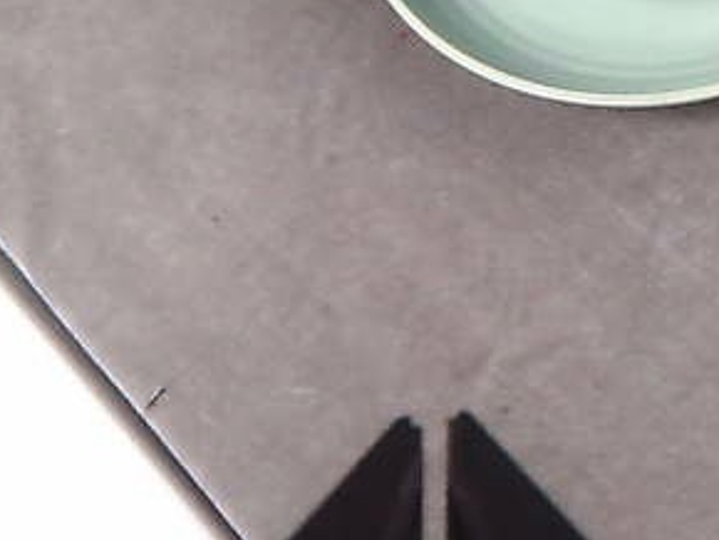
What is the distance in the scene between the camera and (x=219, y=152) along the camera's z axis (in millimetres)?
376

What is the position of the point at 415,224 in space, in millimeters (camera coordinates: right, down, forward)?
(17, -14, 342)

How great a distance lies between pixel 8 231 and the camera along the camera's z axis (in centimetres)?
40.0

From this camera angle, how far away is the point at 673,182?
0.313 metres

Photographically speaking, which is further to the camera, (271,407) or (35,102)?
(35,102)

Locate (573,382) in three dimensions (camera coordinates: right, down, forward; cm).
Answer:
(6.0, 3.1, 31.1)

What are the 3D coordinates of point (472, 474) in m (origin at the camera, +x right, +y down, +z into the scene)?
(0.011, 0.019, 0.106)

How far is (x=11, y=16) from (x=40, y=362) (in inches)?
5.44

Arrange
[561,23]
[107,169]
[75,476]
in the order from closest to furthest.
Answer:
[561,23]
[75,476]
[107,169]

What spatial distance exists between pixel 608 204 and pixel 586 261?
1.8 centimetres

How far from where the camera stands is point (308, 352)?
345 millimetres

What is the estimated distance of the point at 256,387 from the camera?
34.8 cm

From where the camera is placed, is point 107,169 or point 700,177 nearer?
point 700,177

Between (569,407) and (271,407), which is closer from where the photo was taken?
(569,407)

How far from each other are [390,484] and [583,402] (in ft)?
0.696

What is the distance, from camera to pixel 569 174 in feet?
1.072

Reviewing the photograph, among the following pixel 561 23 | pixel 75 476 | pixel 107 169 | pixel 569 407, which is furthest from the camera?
pixel 107 169

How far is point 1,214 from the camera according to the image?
0.404 m

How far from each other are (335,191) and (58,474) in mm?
125

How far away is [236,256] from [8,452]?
0.097 metres

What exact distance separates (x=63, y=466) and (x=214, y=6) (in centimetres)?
16.2

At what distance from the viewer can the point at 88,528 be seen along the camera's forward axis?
1.173 ft

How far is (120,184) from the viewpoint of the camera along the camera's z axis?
0.388 metres
